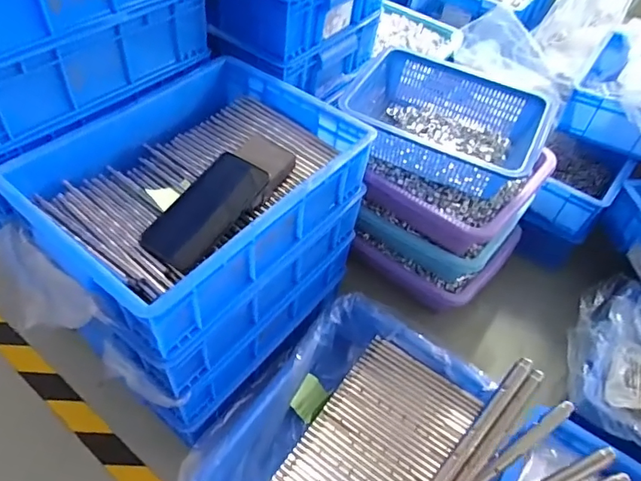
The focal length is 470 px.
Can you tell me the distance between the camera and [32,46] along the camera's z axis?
1.781ft

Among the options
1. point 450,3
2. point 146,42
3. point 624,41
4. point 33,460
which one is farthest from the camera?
point 450,3

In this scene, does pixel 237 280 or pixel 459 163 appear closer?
pixel 237 280

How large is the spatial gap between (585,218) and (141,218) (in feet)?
2.748

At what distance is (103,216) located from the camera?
56.5 cm

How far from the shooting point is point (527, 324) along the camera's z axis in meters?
1.199

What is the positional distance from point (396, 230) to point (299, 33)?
15.51 inches

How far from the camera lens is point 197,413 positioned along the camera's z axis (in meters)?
0.679

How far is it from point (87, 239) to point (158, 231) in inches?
3.31

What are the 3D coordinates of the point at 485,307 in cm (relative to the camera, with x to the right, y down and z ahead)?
(34.4, 14.1, 101.6)

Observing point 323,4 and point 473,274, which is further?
point 473,274

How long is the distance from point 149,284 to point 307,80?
49.5 cm

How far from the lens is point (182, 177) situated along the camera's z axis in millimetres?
631

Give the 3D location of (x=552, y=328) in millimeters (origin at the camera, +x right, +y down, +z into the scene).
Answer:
(530, 201, 1124)

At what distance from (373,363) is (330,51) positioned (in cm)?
55.3

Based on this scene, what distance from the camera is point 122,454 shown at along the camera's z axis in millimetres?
745

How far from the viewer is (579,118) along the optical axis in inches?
40.38

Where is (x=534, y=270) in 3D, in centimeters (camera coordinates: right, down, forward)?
(52.3, 7.3, 120.3)

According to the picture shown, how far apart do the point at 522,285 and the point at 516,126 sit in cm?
52.0

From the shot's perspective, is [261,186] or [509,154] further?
[509,154]

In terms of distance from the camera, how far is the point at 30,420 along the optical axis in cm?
78.5

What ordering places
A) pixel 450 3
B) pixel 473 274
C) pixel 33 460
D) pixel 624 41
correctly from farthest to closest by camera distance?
1. pixel 450 3
2. pixel 624 41
3. pixel 473 274
4. pixel 33 460

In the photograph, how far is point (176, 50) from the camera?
726 millimetres
